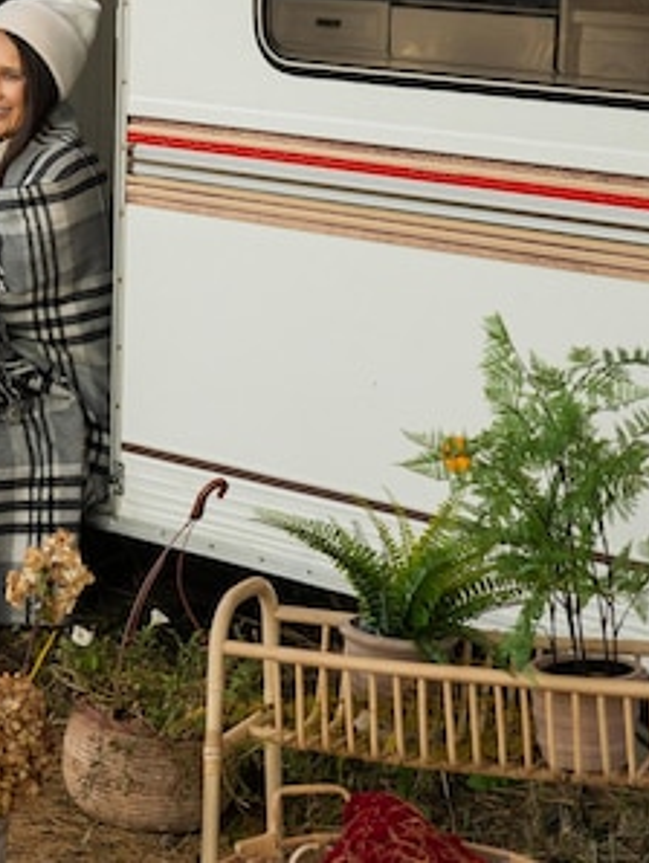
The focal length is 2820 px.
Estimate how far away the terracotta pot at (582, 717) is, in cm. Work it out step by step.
Opposite edges: (589, 658), (589, 775)
Real span ~ 18.6 cm
Span in the image = 775 - 658 = 117 px
Depth = focal length * real span / span in the image = 2820 * 18.6 / 117 = 448.3 cm
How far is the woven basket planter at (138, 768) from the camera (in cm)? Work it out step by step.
Opposite edges: (60, 768), (199, 768)
Real span ~ 27.8 cm
Span in the image = 199 - 60 = 139 px
Depth = focal length * real span / span in the image = 2820 * 27.8 / 139 = 564.0 cm
